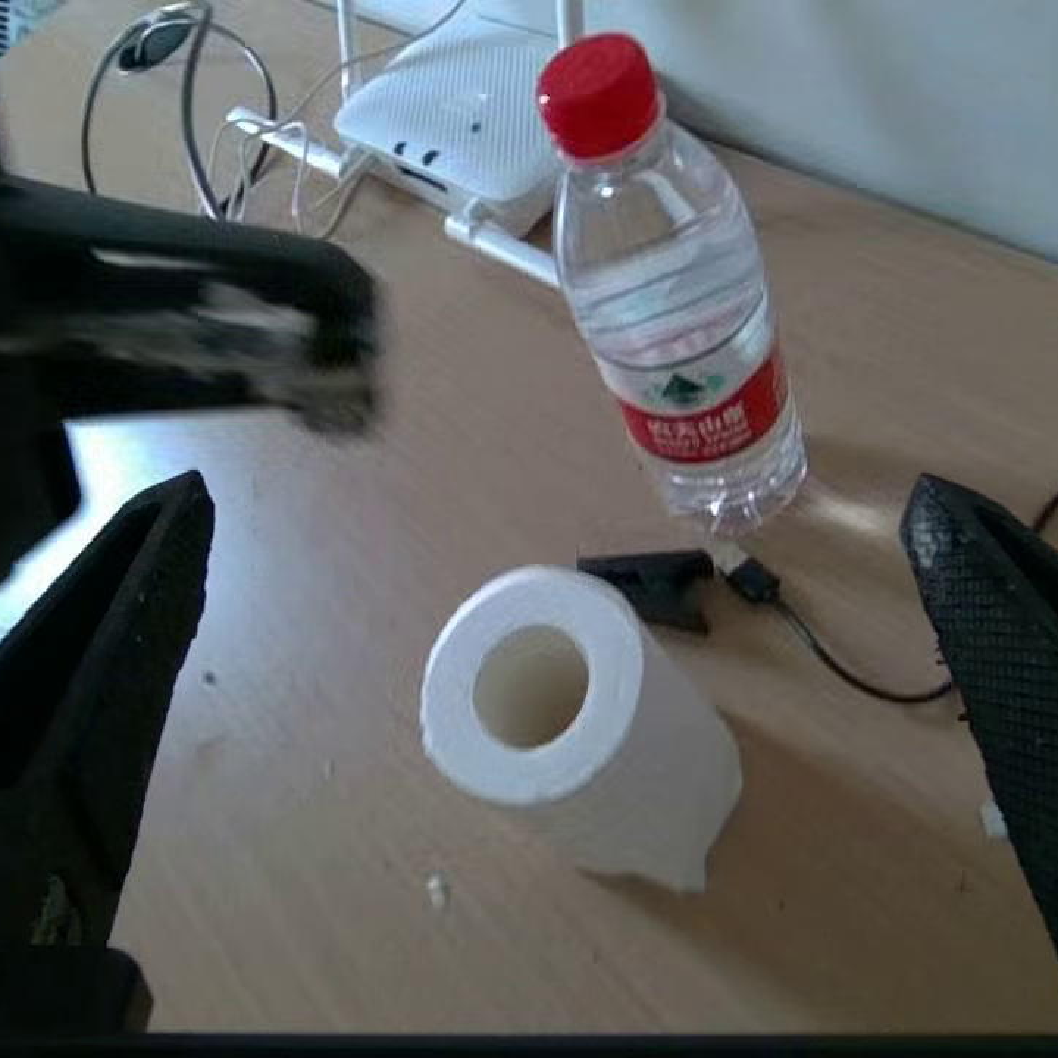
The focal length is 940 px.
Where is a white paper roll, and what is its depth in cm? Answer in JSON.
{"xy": [575, 732], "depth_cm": 28.2}
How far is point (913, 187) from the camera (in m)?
0.471
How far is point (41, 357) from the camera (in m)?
0.154
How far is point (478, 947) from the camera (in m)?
0.356
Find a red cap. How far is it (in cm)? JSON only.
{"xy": [594, 78], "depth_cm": 27.2}
